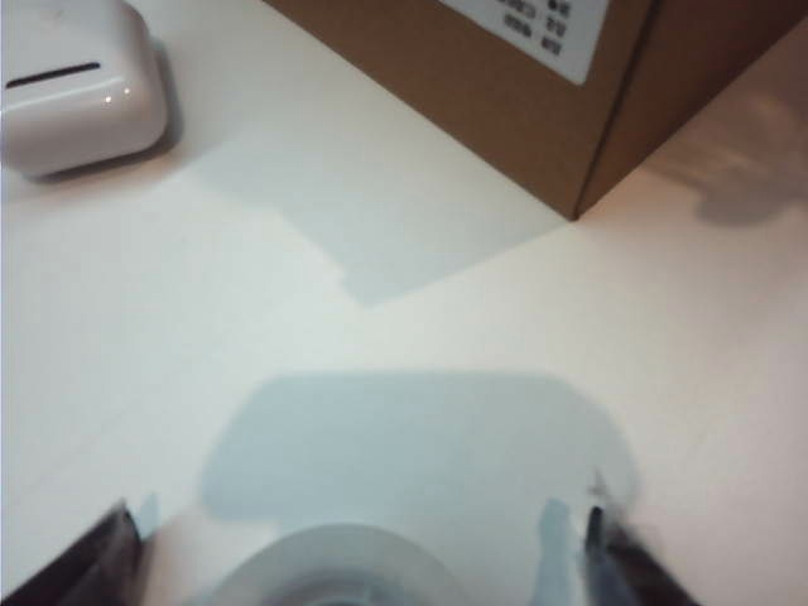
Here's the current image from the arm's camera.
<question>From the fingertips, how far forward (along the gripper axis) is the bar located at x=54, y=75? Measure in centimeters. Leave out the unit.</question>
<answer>7.1</answer>
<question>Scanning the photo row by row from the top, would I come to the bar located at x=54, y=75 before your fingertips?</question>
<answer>yes</answer>
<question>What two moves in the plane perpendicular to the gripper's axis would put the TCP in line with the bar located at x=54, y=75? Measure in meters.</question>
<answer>0.072 to the left, 0.062 up</answer>
